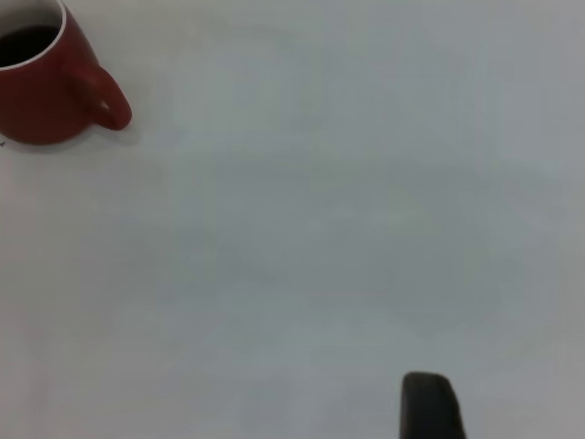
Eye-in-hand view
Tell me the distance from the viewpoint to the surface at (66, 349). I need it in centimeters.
Roughly 49.8 cm from the viewpoint.
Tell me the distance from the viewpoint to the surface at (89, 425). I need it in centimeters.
Roughly 47.4 cm from the viewpoint.
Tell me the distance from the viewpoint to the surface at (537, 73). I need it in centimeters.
Roughly 60.8 cm from the viewpoint.
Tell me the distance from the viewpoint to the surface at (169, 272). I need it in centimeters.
Roughly 52.5 cm from the viewpoint.
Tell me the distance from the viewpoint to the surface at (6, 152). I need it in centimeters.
Roughly 57.7 cm from the viewpoint.
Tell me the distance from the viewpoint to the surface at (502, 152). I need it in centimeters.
Roughly 57.0 cm from the viewpoint.
